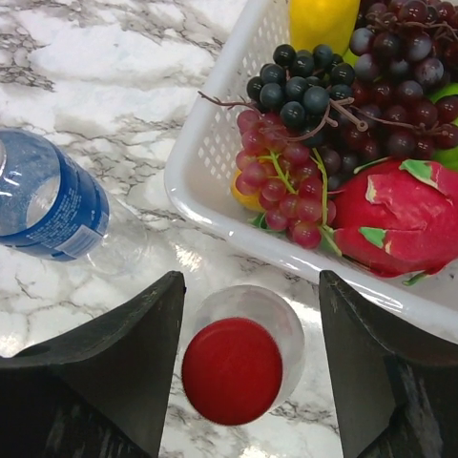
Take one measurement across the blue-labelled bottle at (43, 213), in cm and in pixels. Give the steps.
True size ~ 6.4 cm
Edges: (31, 255), (62, 151)
Size in the image = sqrt((62 - 31)**2 + (255 - 151)**2) = 109 px
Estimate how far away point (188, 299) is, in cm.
33.9
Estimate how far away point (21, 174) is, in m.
0.180
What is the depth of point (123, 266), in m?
0.329
